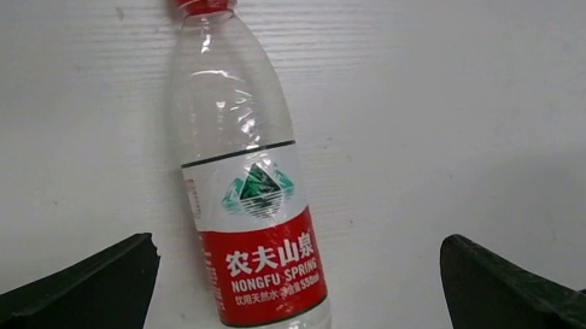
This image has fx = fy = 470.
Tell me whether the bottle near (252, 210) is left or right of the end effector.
Left, that's it.

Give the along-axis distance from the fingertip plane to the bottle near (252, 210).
Something like 60 mm.

